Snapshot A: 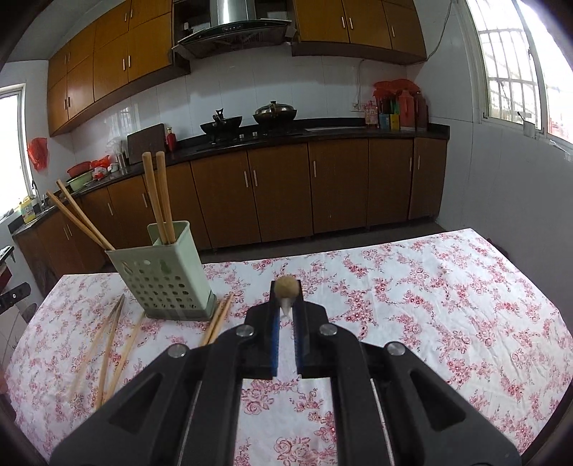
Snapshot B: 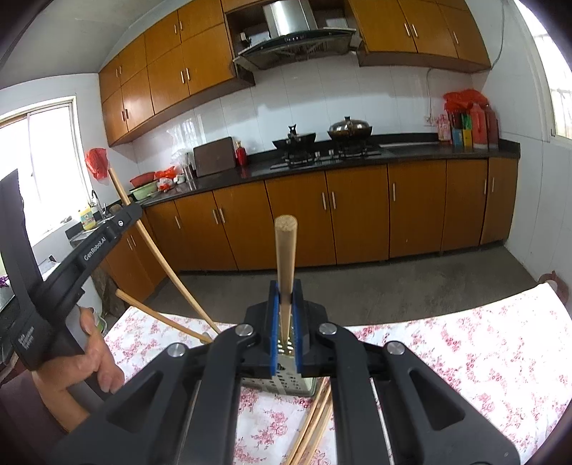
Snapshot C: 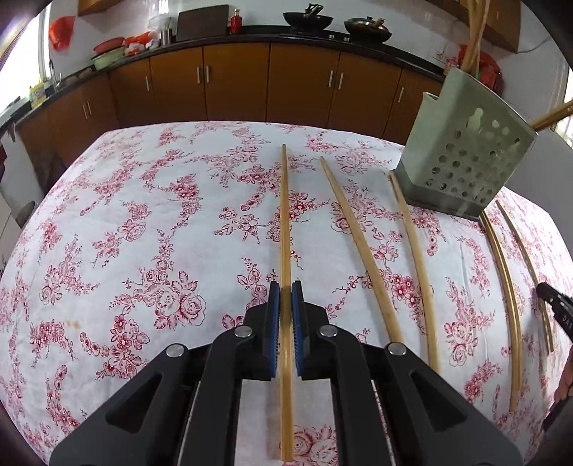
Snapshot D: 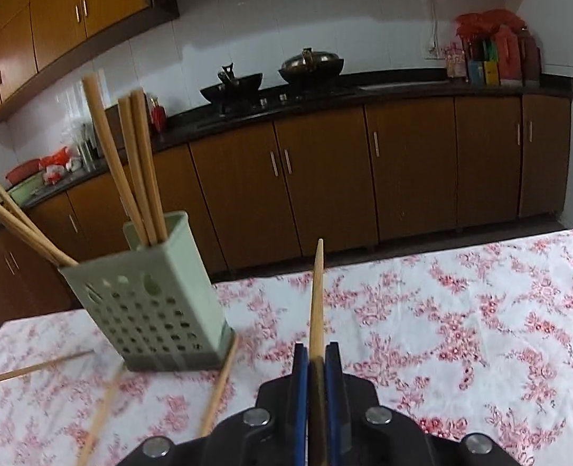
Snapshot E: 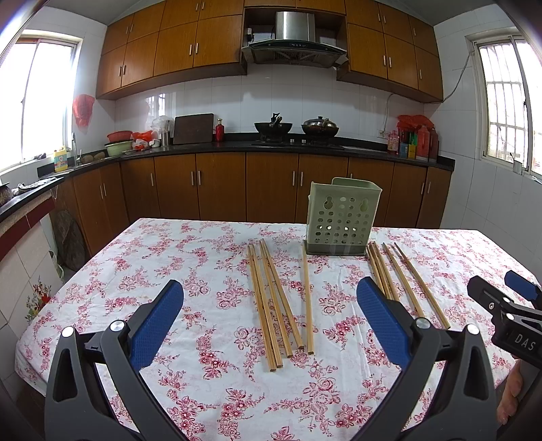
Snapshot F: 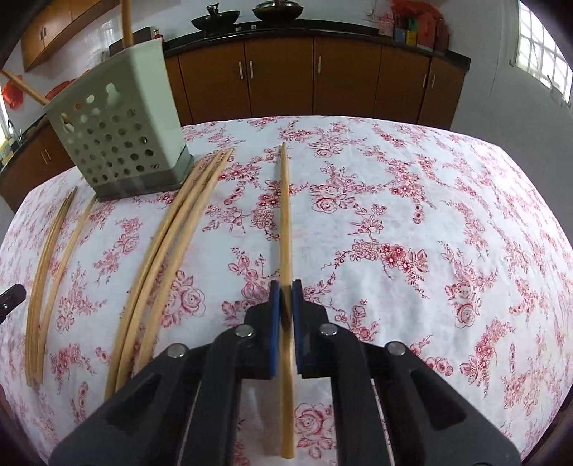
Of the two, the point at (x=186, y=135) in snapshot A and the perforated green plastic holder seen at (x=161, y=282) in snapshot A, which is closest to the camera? The perforated green plastic holder seen at (x=161, y=282) in snapshot A.
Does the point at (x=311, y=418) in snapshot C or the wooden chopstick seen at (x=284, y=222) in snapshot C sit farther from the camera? The wooden chopstick seen at (x=284, y=222) in snapshot C.
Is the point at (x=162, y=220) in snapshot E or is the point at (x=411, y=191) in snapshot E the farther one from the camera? The point at (x=411, y=191) in snapshot E.
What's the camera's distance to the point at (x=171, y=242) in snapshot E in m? About 0.42 m.
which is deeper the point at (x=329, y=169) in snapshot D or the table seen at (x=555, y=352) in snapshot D The point at (x=329, y=169) in snapshot D.
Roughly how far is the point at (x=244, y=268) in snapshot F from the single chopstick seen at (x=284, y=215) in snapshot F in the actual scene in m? About 0.05 m.
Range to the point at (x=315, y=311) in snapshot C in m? About 0.09 m.
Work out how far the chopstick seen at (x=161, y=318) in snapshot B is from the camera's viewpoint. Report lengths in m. About 0.19 m.
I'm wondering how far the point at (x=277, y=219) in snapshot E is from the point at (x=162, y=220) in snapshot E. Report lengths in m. About 1.15 m.
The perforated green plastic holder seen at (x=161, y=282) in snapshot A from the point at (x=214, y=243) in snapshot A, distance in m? About 1.33 m.
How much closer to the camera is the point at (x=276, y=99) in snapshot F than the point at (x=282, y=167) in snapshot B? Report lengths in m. 0.26 m.
